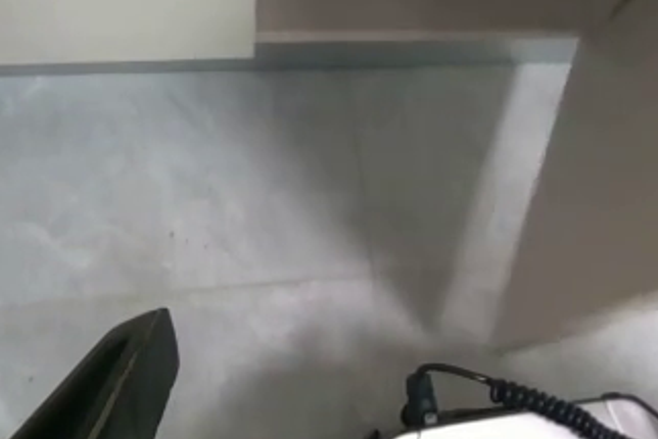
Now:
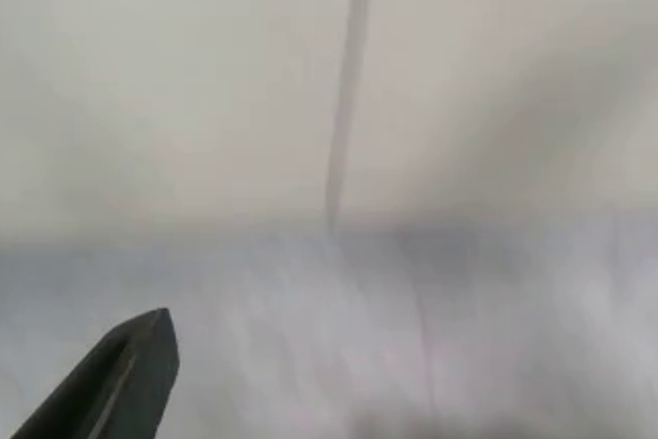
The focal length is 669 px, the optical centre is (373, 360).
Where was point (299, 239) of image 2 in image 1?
[224, 88]
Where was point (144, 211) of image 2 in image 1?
[40, 42]
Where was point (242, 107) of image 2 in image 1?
out of view
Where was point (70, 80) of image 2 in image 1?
out of view
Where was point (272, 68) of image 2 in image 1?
out of view
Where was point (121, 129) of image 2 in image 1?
out of view
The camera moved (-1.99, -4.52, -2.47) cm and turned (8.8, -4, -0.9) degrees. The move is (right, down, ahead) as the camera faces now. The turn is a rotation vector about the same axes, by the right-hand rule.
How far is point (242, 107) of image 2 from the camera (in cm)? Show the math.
In image 1: out of view, so can't triangulate
Estimated depth ~ 56.2 cm
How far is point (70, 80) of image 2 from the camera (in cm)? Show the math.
In image 1: out of view, so can't triangulate
Estimated depth ~ 50.4 cm
